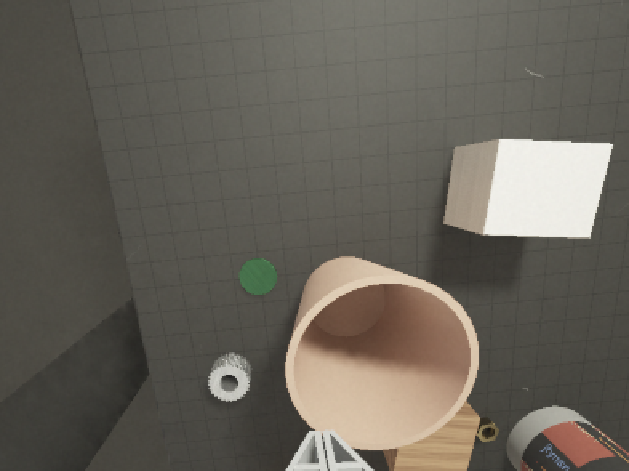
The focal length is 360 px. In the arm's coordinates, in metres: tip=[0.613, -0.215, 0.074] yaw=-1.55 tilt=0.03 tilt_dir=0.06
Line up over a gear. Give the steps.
Gear: pixel (231, 385)
Going straight down, the gripper lands at: (308, 357)
Error right in the image ≈ -0.044 m
Error up in the image ≈ -0.037 m
Image right, in the arm's axes = (cos(yaw), sin(yaw)) = (cos(-1.55), sin(-1.55)) = (0.021, -1.000)
Image up, in the arm's axes = (-sin(yaw), cos(yaw)) = (1.000, 0.021)
Move = error right × image right + error up × image up = -0.044 × (0.021, -1.000) + (-0.037) × (1.000, 0.021) = (-0.038, 0.043) m
New position = tip + move = (0.613, -0.215) + (-0.038, 0.043) = (0.575, -0.172) m
Length of the move = √((-0.038)² + 0.043²) = 0.057 m
Lined up before moving (within 0.02 m)? 0.057 ≥ 0.02, so no
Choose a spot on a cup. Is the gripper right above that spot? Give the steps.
Cup: pixel (378, 354)
Going straight down, the gripper lands at: (308, 357)
Error right in the image ≈ 0.039 m
Error up in the image ≈ -0.010 m
Image right, in the arm's axes = (cos(yaw), sin(yaw)) = (cos(-1.55), sin(-1.55)) = (0.021, -1.000)
Image up, in the arm's axes = (-sin(yaw), cos(yaw)) = (1.000, 0.021)
Move = error right × image right + error up × image up = 0.039 × (0.021, -1.000) + (-0.010) × (1.000, 0.021) = (-0.009, -0.039) m
New position = tip + move = (0.613, -0.215) + (-0.009, -0.039) = (0.604, -0.254) m
Length of the move = √((-0.009)² + (-0.039)²) = 0.040 m
Lined up (within 0.02 m)? 0.040 ≥ 0.02, so no
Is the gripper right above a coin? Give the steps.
Coin: pixel (258, 276)
Going straight down, the gripper lands at: (308, 357)
Error right in the image ≈ -0.024 m
Error up in the image ≈ 0.028 m
Image right, in the arm's axes = (cos(yaw), sin(yaw)) = (cos(-1.55), sin(-1.55)) = (0.021, -1.000)
Image up, in the arm's axes = (-sin(yaw), cos(yaw)) = (1.000, 0.021)
Move = error right × image right + error up × image up = -0.024 × (0.021, -1.000) + 0.028 × (1.000, 0.021) = (0.027, 0.025) m
New position = tip + move = (0.613, -0.215) + (0.027, 0.025) = (0.640, -0.190) m
Length of the move = √(0.027² + 0.025²) = 0.037 m
Lined up (within 0.02 m)? 0.037 ≥ 0.02, so no
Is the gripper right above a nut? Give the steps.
Nut: pixel (488, 431)
Going straight down, the gripper lands at: (308, 357)
Error right in the image ≈ 0.119 m
Error up in the image ≈ -0.080 m
Image right, in the arm's axes = (cos(yaw), sin(yaw)) = (cos(-1.55), sin(-1.55)) = (0.021, -1.000)
Image up, in the arm's axes = (-sin(yaw), cos(yaw)) = (1.000, 0.021)
Move = error right × image right + error up × image up = 0.119 × (0.021, -1.000) + (-0.080) × (1.000, 0.021) = (-0.078, -0.121) m
New position = tip + move = (0.613, -0.215) + (-0.078, -0.121) = (0.535, -0.336) m
Length of the move = √((-0.078)² + (-0.121)²) = 0.144 m
Lined up (within 0.02 m)? 0.144 ≥ 0.02, so no
